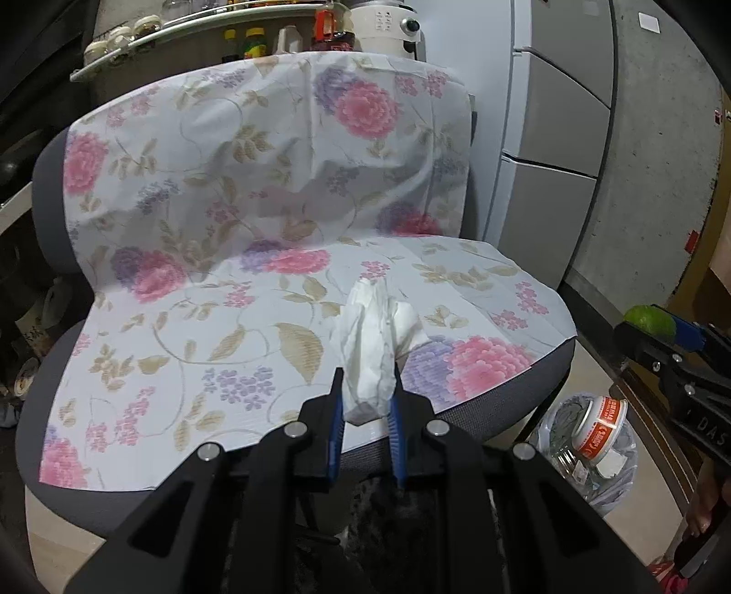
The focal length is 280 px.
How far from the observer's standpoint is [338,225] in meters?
0.490

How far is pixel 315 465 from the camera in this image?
6.5cm

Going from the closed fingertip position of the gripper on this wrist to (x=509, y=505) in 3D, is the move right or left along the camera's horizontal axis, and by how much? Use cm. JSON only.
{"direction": "right", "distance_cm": 3.7}

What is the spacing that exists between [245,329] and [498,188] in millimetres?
610

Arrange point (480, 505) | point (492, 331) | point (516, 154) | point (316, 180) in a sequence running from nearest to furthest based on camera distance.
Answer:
point (480, 505) < point (492, 331) < point (316, 180) < point (516, 154)

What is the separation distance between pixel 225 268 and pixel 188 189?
15.0 centimetres

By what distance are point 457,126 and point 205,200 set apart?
45.9 centimetres

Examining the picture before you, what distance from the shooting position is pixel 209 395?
0.227m

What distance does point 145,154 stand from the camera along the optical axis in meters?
0.278

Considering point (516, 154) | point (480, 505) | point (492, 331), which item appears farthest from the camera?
point (516, 154)

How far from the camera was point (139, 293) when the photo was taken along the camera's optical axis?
376mm

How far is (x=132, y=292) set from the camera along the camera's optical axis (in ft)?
1.224

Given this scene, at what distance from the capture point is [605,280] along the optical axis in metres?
0.795

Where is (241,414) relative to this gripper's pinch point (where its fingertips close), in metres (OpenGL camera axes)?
(-0.108, -0.058, -0.088)

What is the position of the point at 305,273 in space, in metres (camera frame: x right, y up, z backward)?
(-0.086, 0.050, -0.399)

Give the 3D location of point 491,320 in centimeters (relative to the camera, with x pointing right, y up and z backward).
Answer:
(15.6, -1.5, -32.3)

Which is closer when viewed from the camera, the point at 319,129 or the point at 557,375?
the point at 557,375

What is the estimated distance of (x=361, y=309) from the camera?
0.112 m

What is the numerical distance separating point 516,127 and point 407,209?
1.057 feet

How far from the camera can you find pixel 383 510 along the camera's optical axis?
21.1cm

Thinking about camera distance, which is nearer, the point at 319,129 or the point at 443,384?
the point at 443,384

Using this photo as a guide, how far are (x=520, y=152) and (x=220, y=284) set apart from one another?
642 mm

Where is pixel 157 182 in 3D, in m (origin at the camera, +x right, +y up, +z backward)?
(-0.309, 0.188, -0.304)

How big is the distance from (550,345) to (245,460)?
1.105 ft

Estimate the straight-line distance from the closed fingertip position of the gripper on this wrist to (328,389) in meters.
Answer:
0.127

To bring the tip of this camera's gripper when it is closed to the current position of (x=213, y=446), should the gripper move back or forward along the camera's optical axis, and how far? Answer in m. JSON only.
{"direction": "back", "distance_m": 0.068}

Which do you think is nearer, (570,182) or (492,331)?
(492,331)
